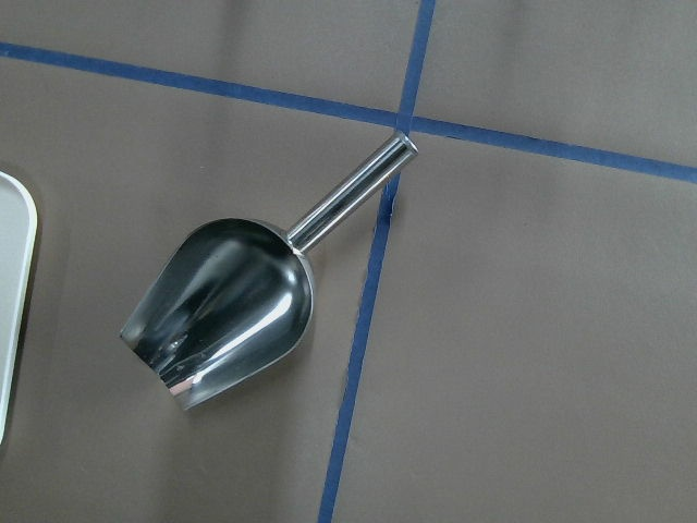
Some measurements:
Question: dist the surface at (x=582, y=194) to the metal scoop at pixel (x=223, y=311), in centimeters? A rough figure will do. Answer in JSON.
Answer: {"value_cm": 25}

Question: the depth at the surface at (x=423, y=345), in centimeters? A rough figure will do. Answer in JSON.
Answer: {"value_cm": 36}

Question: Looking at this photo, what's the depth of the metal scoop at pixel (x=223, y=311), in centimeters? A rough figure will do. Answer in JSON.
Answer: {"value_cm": 33}

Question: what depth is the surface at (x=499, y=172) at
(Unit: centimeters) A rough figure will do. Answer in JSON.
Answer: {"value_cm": 35}

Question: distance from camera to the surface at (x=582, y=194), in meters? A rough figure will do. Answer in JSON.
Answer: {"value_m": 0.34}

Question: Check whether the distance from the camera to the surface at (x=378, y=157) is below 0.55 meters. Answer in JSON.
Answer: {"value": true}

